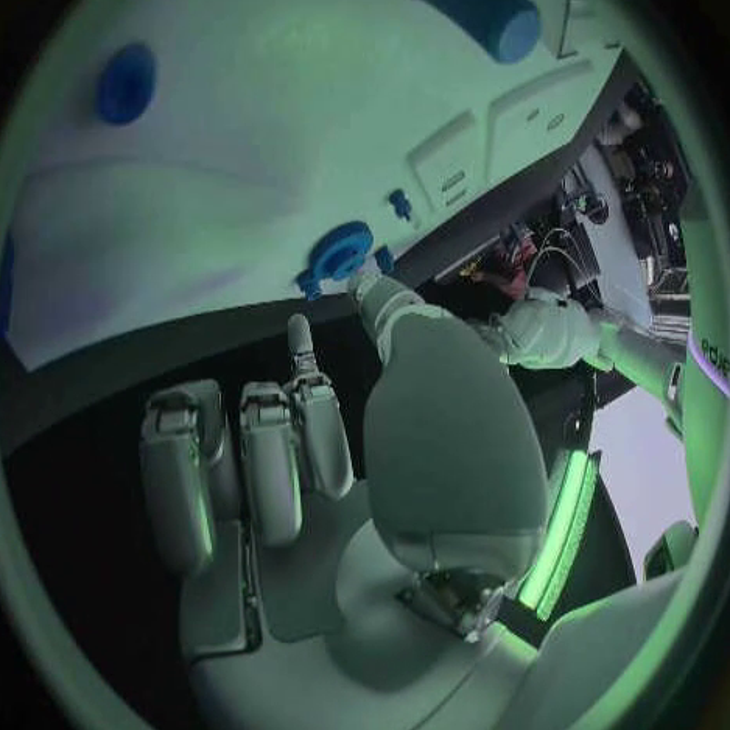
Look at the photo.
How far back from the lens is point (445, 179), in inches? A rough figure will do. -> 6
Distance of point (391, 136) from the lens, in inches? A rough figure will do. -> 3
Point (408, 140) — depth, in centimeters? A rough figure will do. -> 10
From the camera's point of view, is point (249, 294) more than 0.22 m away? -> no
